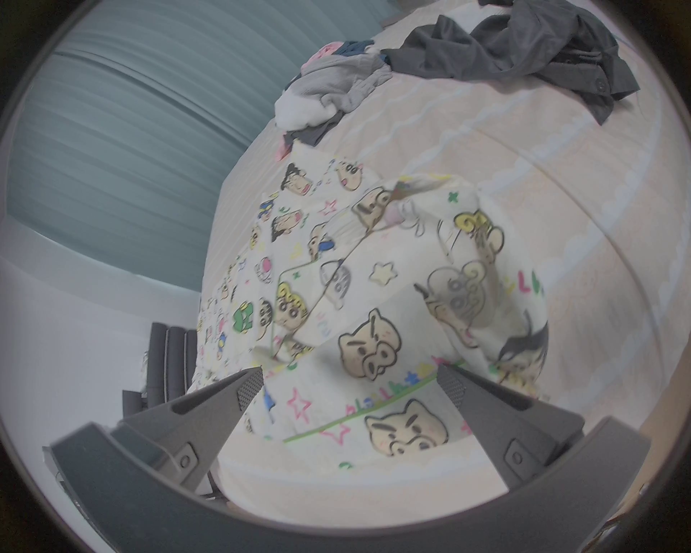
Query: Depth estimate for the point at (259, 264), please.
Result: 27.7 centimetres.
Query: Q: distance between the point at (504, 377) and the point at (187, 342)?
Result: 216.0 centimetres.
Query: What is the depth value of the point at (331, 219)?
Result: 19.0 centimetres.
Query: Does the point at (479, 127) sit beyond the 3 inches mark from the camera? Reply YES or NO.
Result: YES.
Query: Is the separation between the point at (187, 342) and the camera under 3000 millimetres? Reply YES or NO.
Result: YES.
